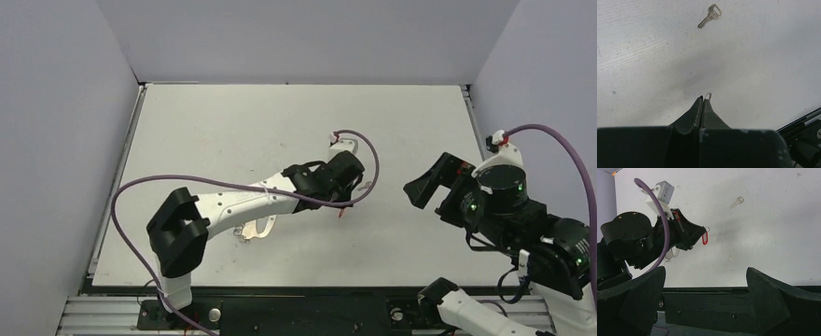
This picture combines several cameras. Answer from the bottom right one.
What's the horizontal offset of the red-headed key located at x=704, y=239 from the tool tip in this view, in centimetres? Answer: left: 1.0
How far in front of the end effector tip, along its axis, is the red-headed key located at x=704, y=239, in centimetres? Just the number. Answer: 29.3
